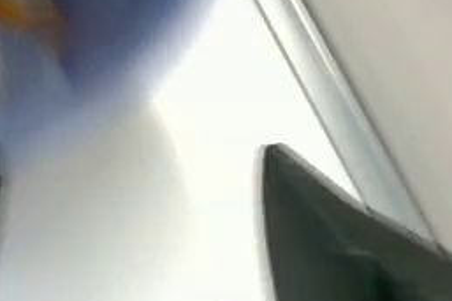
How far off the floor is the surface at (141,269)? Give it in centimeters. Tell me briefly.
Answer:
Relative to the floor, the height of the surface at (141,269) is 0.0 cm.
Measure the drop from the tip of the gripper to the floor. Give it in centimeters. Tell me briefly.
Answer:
The tool tip's height over the floor is 32.6 cm.
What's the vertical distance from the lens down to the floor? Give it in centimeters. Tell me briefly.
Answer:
The camera is 46.8 cm above the floor.
